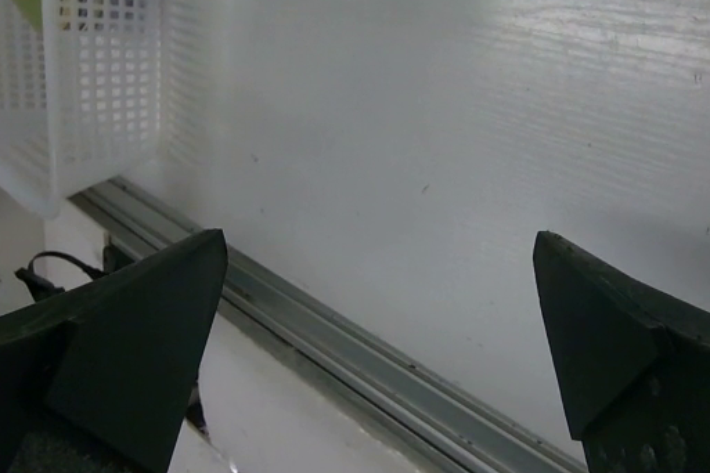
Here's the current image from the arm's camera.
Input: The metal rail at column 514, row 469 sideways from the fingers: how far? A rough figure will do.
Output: Right: 3 in
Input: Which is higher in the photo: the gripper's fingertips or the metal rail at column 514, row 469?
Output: The gripper's fingertips
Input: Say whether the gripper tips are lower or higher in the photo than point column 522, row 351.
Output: Higher
